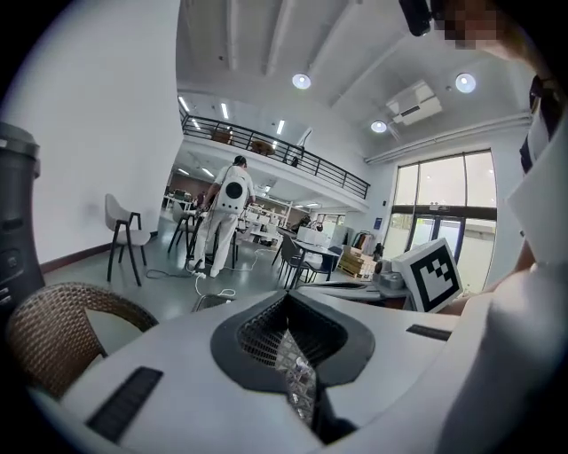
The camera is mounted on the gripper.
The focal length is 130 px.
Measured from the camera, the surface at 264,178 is 541.7 centimeters away.
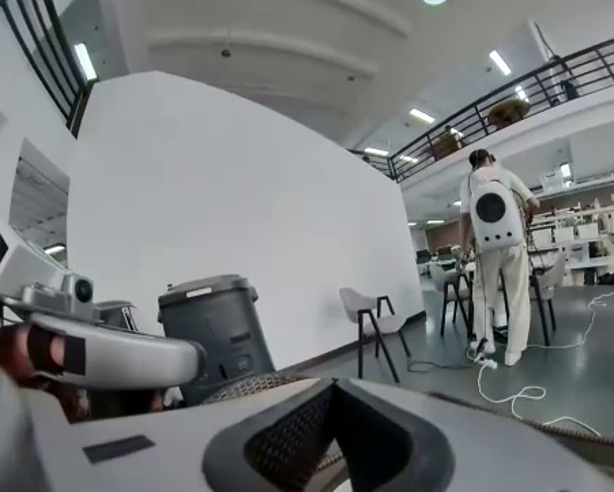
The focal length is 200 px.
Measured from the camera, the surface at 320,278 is 205.9 centimeters away.
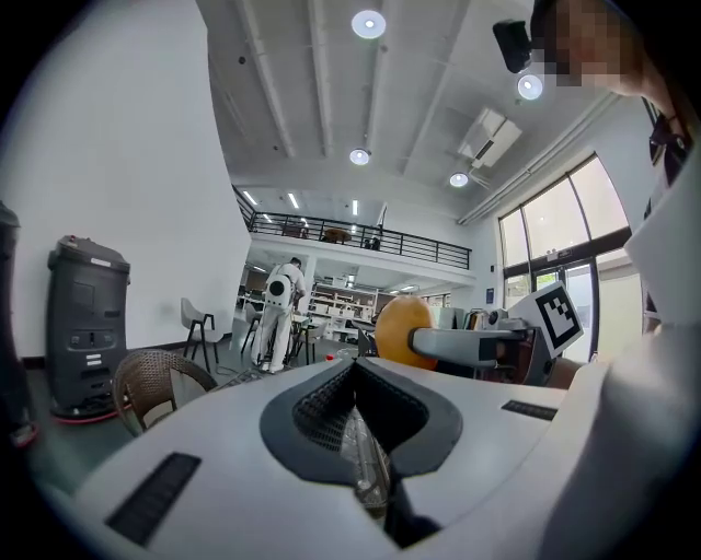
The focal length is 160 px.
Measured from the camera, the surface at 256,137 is 404.4 centimeters away.
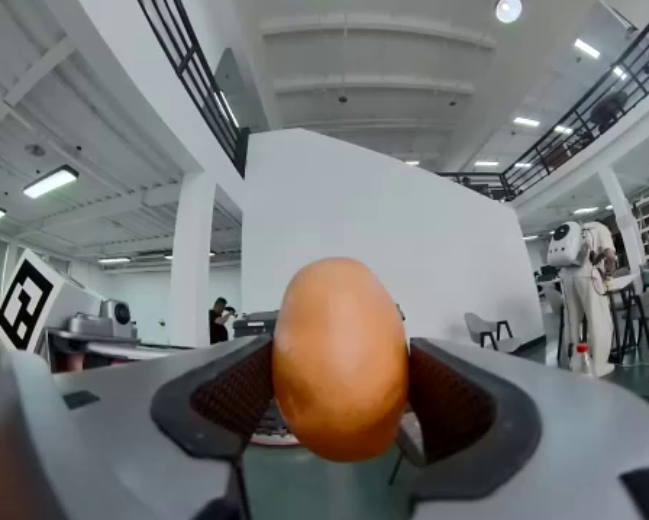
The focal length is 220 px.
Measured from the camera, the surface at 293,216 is 248.8 centimeters away.
